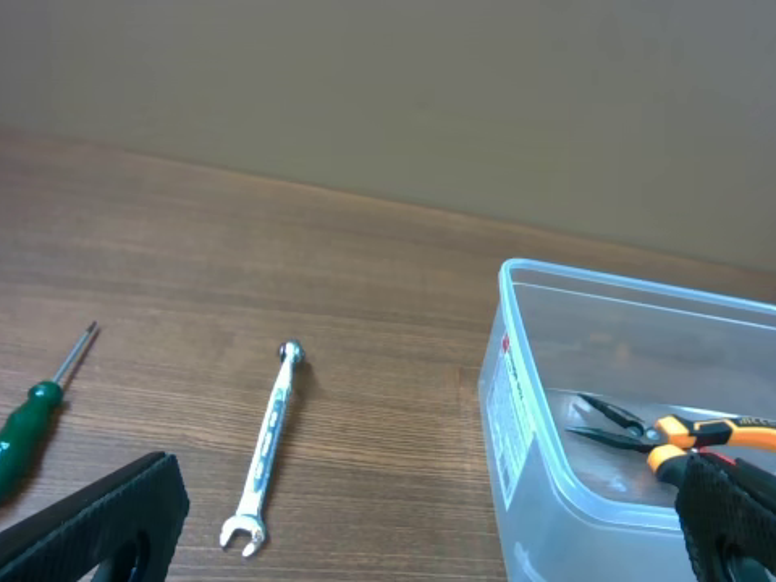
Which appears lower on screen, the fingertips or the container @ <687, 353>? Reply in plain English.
In the shot, the fingertips appear lower than the container @ <687, 353>.

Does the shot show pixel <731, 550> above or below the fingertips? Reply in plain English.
In the shot, pixel <731, 550> is below the fingertips.

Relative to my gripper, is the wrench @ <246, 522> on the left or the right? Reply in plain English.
Looks like left.

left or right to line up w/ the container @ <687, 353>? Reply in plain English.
Right!

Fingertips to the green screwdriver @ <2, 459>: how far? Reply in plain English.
It measures 25.2 centimetres.

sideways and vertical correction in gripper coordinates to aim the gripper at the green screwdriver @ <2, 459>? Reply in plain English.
Shift 20.1 centimetres left and 10.3 centimetres down.

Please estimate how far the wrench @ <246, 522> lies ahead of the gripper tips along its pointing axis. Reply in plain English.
Approx. 10.3 centimetres.

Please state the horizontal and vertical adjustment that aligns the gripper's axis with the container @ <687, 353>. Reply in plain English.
The gripper should go 18.0 centimetres right and 13.2 centimetres down.

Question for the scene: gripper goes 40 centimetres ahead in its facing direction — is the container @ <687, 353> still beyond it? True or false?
False.

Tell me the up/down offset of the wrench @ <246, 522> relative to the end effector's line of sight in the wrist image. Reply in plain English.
I'd say 13.5 centimetres down.

